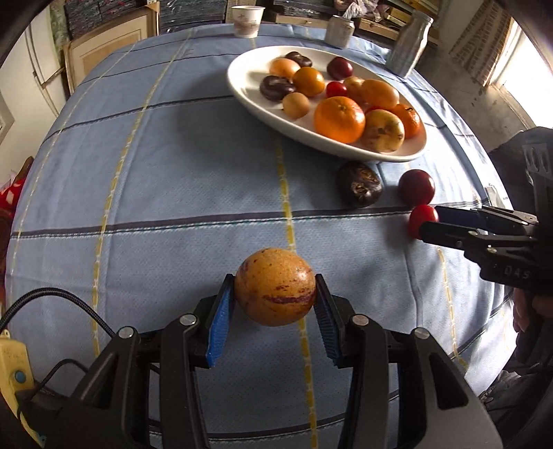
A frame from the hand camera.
(1) Distance of the spot at x=369, y=169 from the lens in cm? No need to be exact.
Solution: Looks like 17 cm.
(2) need distance the spot at x=293, y=56 to the spot at x=127, y=226
Measure in cm. No need to be exact.
Solution: My estimate is 30 cm.
(3) Depth of the spot at x=293, y=56 from the viewer in cm? No need to be exact.
Solution: Close to 23 cm.
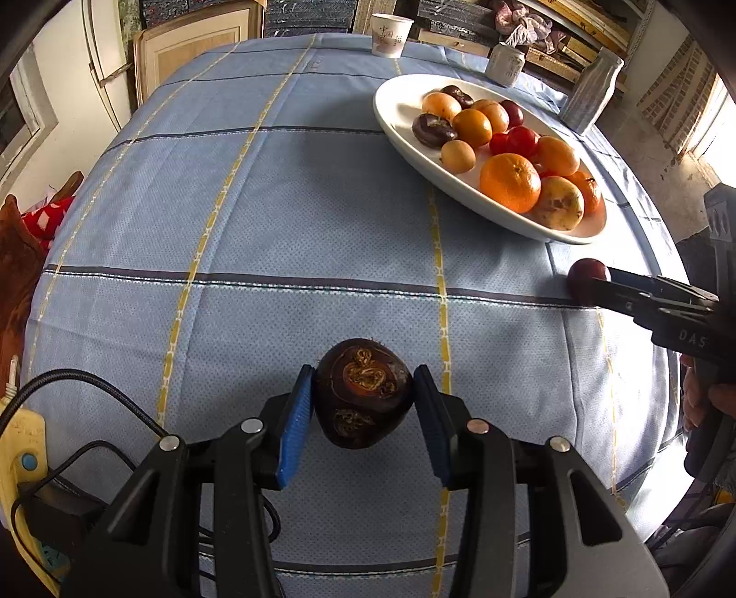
(4) Distance of the spot at x=350, y=539 from the lens in cm? No need to be exact.
Solution: Looks like 11 cm.
(5) need distance the spot at x=551, y=281 to the spot at x=283, y=89
Measure in cm. No need to be exact.
Solution: My estimate is 35 cm.
(6) Depth of the spot at x=551, y=281 from the viewer in cm? No need to be exact.
Solution: Close to 19 cm.
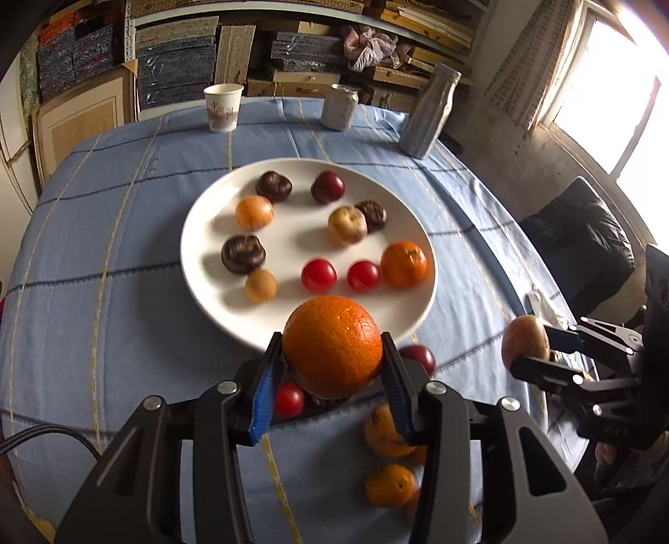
(7) Distance of the spot at x=512, y=155 from the lens in cm? No need to be exact.
Solution: Looks like 112 cm.
(8) need distance the spot at x=251, y=402 to the spot at x=512, y=155
Measure in cm. No need to be exact.
Solution: My estimate is 170 cm.
(9) Depth of the spot at x=357, y=472 from the viewer in cm? No need to be exact.
Solution: Close to 16 cm.
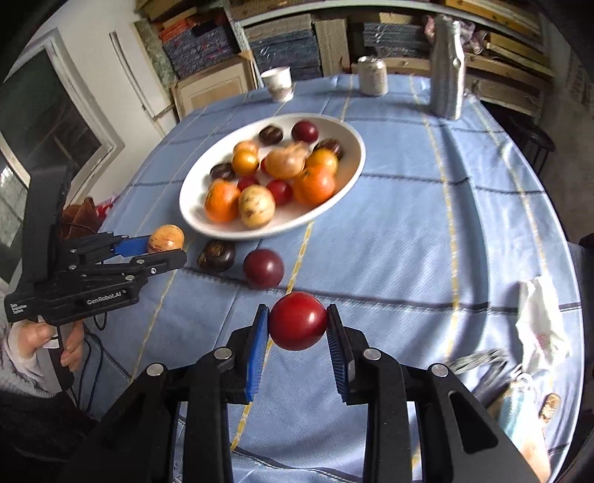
(10) Distance of the spot at x=148, y=240 from the lens in cm? No need to be exact.
Solution: Looks like 19 cm.
(11) need distance the spot at x=383, y=145 to the spot at x=384, y=268
Measure in cm. No need to be exact.
Solution: My estimate is 21 cm.
(12) Depth of the spot at x=272, y=407 from the viewer in cm? No need to be exact.
Solution: Close to 16 cm.
